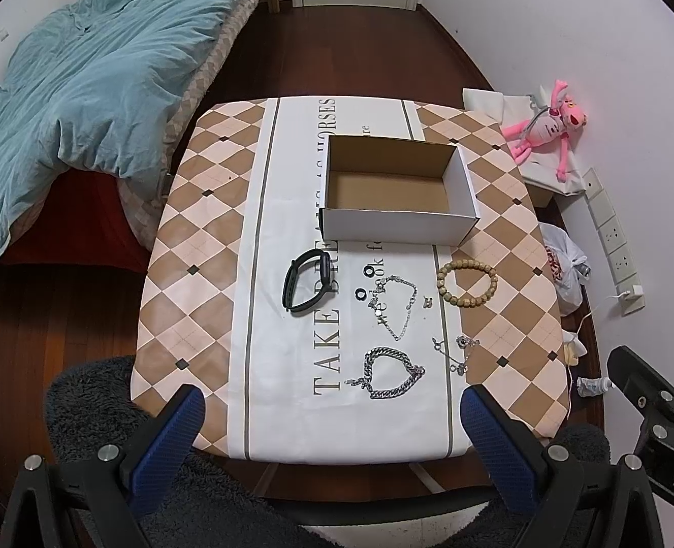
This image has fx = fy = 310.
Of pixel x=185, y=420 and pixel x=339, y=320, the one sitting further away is pixel x=339, y=320.
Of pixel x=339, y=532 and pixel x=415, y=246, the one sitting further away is pixel x=415, y=246.
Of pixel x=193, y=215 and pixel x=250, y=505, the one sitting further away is pixel x=193, y=215.
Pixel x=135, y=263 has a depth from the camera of 60cm.
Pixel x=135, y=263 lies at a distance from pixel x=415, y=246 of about 60cm.
